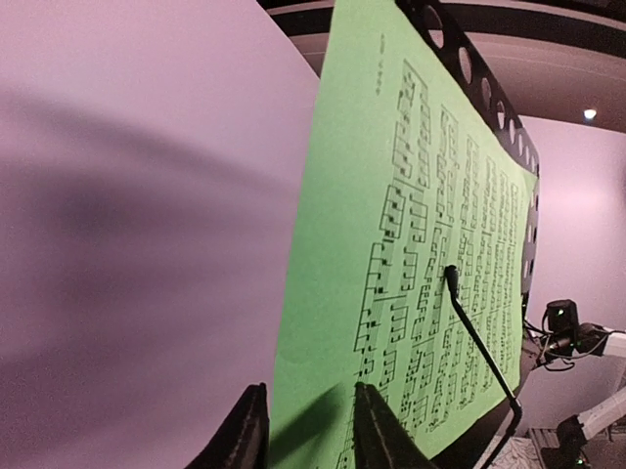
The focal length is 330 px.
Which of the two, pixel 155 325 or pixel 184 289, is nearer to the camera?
pixel 155 325

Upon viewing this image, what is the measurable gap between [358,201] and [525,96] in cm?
350.2

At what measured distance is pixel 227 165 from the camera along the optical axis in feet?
1.706

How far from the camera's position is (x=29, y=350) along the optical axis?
231 millimetres

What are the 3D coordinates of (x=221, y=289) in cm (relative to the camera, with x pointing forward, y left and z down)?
(54.2, 14.9, 10.1)

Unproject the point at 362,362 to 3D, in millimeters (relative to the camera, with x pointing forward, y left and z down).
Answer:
(102, -17, 43)

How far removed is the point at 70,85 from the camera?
249mm

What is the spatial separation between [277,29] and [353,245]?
658 millimetres

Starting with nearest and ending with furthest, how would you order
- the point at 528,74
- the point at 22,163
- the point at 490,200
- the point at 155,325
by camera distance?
the point at 490,200 < the point at 22,163 < the point at 155,325 < the point at 528,74

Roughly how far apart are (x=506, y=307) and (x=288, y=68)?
2.081ft

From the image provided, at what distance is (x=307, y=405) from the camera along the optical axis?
0.275 ft

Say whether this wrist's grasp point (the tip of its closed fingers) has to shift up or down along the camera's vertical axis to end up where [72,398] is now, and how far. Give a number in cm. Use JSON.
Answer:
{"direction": "down", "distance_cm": 13.5}

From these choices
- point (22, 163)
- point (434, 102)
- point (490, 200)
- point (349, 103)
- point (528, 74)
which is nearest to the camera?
point (349, 103)

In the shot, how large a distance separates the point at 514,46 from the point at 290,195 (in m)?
2.918

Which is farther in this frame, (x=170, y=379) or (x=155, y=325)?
(x=170, y=379)

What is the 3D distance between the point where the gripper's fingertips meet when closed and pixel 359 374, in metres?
0.018

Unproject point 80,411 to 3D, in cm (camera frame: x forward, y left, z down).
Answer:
(28.1, 26.4, 20.9)

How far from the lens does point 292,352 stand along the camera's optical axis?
0.263 ft

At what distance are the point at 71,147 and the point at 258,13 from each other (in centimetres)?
43.7

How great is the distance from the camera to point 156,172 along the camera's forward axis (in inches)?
15.03

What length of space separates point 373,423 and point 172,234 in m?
0.408

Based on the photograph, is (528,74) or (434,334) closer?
(434,334)

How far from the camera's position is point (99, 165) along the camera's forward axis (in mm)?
302

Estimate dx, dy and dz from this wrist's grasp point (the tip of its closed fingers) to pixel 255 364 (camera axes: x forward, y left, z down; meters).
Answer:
(0.581, 0.118, 0.240)

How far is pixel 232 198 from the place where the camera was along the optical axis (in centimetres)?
54.7

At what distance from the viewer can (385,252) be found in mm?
106

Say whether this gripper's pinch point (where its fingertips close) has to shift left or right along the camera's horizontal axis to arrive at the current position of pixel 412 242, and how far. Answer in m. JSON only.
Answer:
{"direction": "right", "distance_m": 0.037}
